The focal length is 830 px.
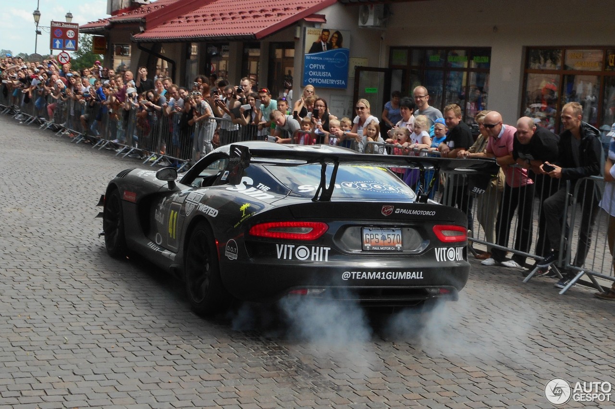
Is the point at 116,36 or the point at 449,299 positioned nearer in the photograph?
the point at 449,299

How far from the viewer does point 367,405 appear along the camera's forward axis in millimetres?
4645

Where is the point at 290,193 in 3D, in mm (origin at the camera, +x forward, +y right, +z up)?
(6121, -126, 80)

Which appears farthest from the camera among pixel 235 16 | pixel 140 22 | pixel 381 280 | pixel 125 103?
pixel 140 22

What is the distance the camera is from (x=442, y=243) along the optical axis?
603 cm

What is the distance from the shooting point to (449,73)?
61.8 feet

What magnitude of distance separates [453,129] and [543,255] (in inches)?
88.1

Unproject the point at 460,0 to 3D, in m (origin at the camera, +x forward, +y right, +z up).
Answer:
(17.80, 3.27, 4.37)

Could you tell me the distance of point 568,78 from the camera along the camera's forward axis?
15.7 m

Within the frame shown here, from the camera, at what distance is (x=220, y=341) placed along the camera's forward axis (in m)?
5.73

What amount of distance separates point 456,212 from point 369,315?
1.07 metres

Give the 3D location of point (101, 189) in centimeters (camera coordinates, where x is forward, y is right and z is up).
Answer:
(1361, -338, 25)

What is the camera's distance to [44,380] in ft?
15.6

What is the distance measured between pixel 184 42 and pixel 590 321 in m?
24.3

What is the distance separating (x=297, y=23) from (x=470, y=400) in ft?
55.9

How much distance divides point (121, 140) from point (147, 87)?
2.76 meters

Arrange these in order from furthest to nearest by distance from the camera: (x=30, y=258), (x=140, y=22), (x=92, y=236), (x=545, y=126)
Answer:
(x=140, y=22) > (x=545, y=126) > (x=92, y=236) > (x=30, y=258)

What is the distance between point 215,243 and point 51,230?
4342 mm

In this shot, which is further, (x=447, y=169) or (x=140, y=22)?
(x=140, y=22)

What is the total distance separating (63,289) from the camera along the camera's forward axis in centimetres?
700

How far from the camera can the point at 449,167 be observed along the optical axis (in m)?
6.09

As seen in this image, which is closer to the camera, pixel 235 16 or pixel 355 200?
pixel 355 200

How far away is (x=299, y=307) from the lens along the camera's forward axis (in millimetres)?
5965
